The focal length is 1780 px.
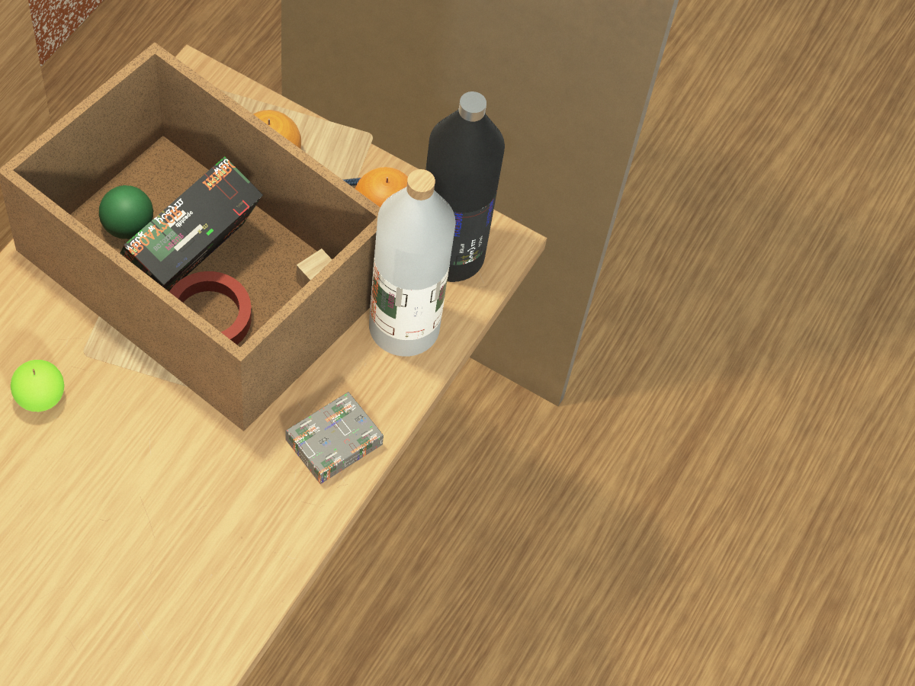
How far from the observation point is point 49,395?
206.4 cm

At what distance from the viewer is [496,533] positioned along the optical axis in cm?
299.6

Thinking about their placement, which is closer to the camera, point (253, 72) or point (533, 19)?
point (533, 19)

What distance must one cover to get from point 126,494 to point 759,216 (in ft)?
5.493

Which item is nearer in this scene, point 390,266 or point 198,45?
point 390,266

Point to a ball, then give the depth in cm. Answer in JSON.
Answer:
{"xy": [125, 211], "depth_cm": 217.3}

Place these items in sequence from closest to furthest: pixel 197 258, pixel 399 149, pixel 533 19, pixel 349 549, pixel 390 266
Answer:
pixel 390 266, pixel 197 258, pixel 533 19, pixel 399 149, pixel 349 549

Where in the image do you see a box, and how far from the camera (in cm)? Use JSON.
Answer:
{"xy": [334, 437], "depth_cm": 208.5}

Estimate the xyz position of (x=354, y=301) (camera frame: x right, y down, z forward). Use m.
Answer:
(-0.125, -0.050, 2.148)

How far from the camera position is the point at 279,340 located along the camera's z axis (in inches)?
79.56

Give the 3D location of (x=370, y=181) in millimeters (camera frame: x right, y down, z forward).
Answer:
(-108, -202, 2218)

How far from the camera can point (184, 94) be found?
86.10 inches

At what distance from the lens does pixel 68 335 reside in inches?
84.79

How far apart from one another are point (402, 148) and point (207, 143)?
0.580 meters

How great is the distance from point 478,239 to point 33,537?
0.632 m

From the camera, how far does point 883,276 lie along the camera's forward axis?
3325 millimetres

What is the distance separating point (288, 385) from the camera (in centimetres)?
213.9

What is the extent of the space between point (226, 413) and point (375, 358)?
0.645 feet

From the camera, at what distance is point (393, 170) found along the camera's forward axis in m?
2.232
